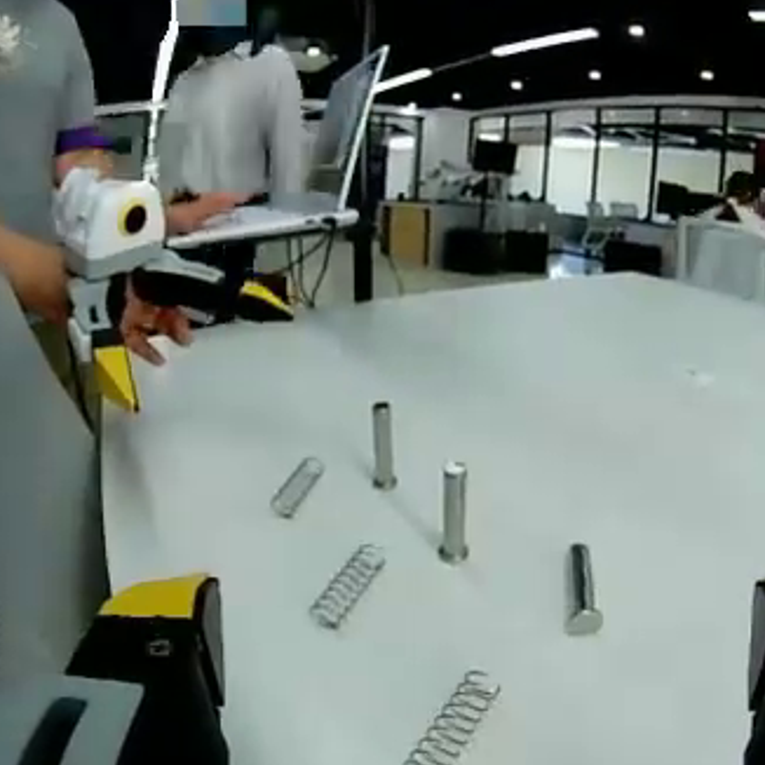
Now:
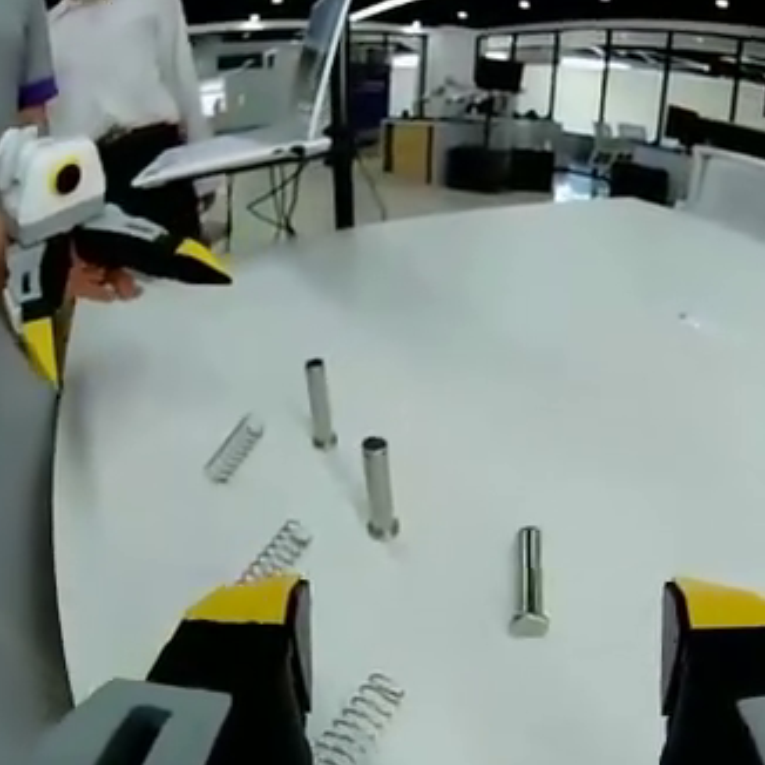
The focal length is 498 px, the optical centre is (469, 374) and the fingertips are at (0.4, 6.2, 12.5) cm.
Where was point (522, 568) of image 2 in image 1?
[575, 580]
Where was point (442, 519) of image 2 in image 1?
[501, 544]
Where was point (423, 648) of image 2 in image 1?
[500, 651]
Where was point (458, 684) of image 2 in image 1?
[537, 678]
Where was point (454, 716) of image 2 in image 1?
[538, 707]
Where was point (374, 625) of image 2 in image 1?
[454, 634]
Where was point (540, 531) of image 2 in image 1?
[588, 548]
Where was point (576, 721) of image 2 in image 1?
[640, 703]
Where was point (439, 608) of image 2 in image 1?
[510, 617]
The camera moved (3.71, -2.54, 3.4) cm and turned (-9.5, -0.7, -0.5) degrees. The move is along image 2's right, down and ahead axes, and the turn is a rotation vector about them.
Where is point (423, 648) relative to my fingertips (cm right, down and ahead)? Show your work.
Match in image 1: (500, 651)
Lens distortion: large, but it mostly cancels out here
Corrected for the turn = (500, 651) rotated by (9.5, 0.7, 0.5) degrees = (502, 552)
Disparity in y = 552 − 648 = -96 px
Pixels from centre = 552 − 374 = 178 px
Depth = (focal length × move down − pixels from centre × move ahead) ÷ disparity = (498 × (-2.54) − 178 × 3.4) ÷ (-96) = (-1264.92 − 605.2) ÷ (-96) = -1870.12 ÷ (-96) = 19.5 cm
Right of the camera ≈ -2.0 cm
Down from the camera ≈ 12.2 cm
Offset = (right, down, depth) − fingertips = (-2.0, 12.2, 19.5) − (0.4, 6.2, 12.5) = (-2.4, 6.0, 7.0) cm
Would closing now pinch that exact spot? no
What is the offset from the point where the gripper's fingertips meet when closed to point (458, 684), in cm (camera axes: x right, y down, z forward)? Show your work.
Match in image 1: (537, 678)
Lens distortion: large, but it mostly cancels out here
Corrected for the turn = (537, 678) rotated by (9.5, 0.7, 0.5) degrees = (535, 575)
Disparity in y = 575 − 684 = -109 px
Pixels from centre = 575 − 374 = 201 px
Depth = (focal length × move down − pixels from centre × move ahead) ÷ disparity = (498 × (-2.54) − 201 × 3.4) ÷ (-109) = (-1264.92 − 683.4) ÷ (-109) = -1948.32 ÷ (-109) = 17.9 cm
Right of the camera ≈ -0.5 cm
Down from the camera ≈ 13.0 cm
Offset = (right, down, depth) − fingertips = (-0.5, 13.0, 17.9) − (0.4, 6.2, 12.5) = (-0.9, 6.8, 5.4) cm
Would closing now pinch that exact spot? no
